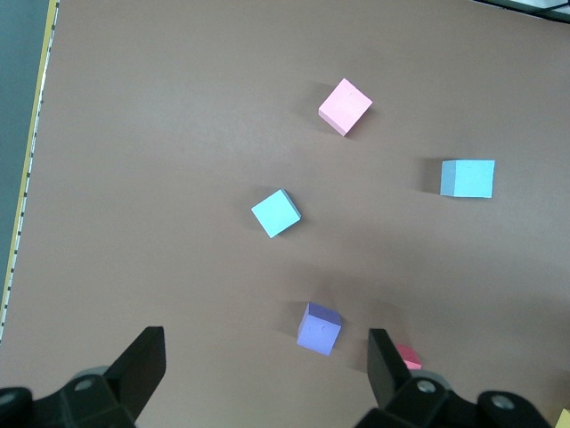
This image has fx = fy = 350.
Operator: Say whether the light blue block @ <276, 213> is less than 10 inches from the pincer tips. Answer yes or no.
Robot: No
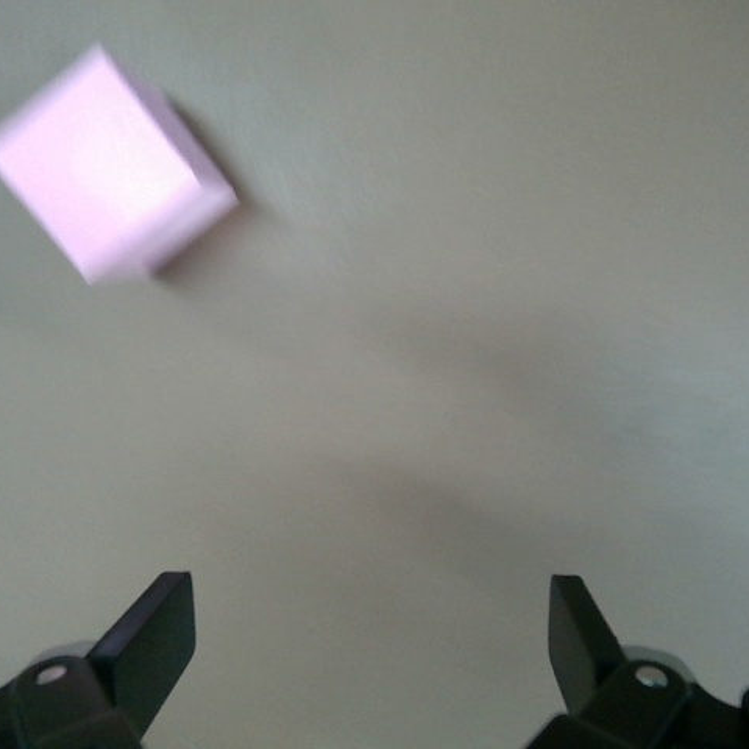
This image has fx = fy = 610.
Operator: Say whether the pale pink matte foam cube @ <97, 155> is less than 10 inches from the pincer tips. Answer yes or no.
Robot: Yes
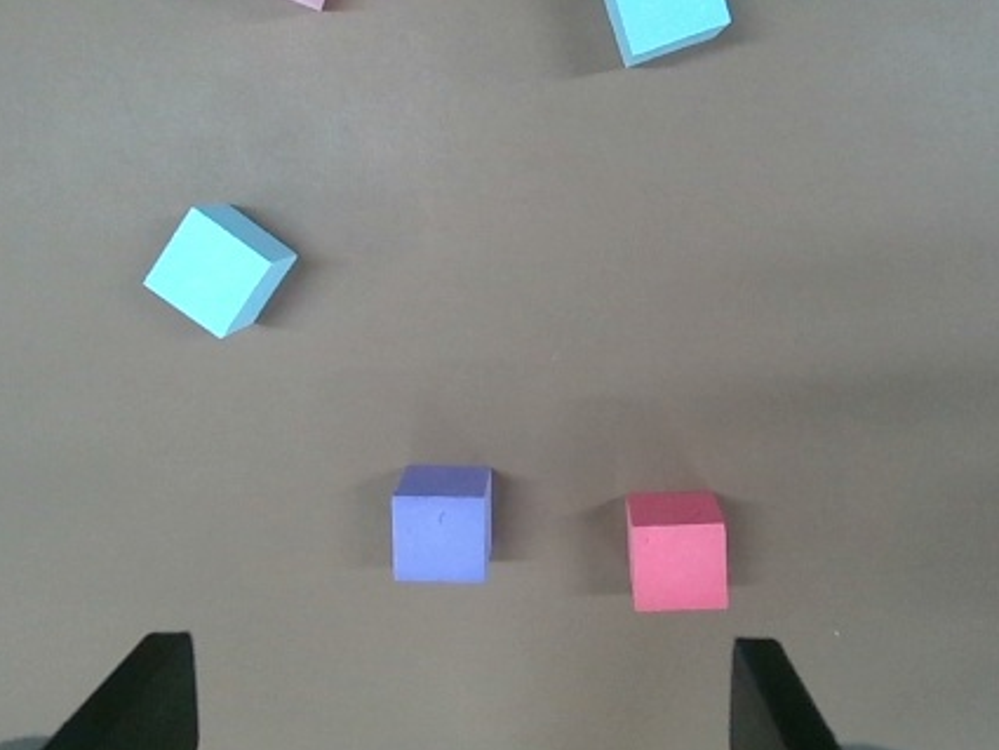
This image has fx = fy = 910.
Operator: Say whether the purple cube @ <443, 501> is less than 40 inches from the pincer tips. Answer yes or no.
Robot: Yes
